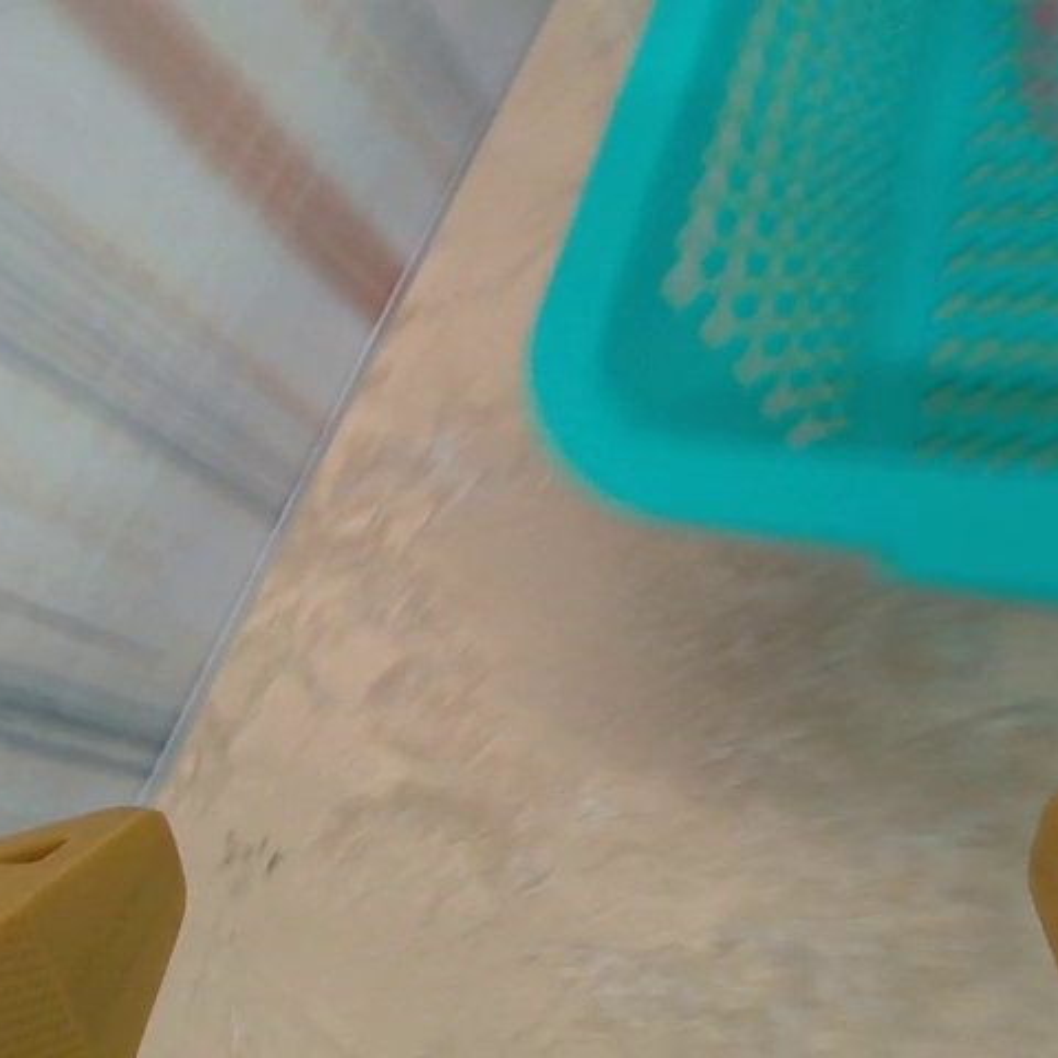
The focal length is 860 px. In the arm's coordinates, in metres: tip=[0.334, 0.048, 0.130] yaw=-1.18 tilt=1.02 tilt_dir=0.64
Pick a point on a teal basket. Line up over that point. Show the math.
Teal basket: pixel (847, 318)
Going straight down, the gripper lands at: (789, 922)
Error right in the image ≈ 0.034 m
Error up in the image ≈ 0.138 m
Image right, in the arm's axes = (cos(yaw), sin(yaw)) = (cos(-1.18), sin(-1.18)) = (0.381, -0.925)
Image up, in the arm's axes = (-sin(yaw), cos(yaw)) = (0.925, 0.381)
Move = error right × image right + error up × image up = 0.034 × (0.381, -0.925) + 0.138 × (0.925, 0.381) = (0.141, 0.021) m
Target = tip + move = (0.334, 0.048) + (0.141, 0.021) = (0.475, 0.069) m
Length of the move = √(0.141² + 0.021²) = 0.143 m
Lined up before moving (within 0.02 m)? 0.143 ≥ 0.02, so no
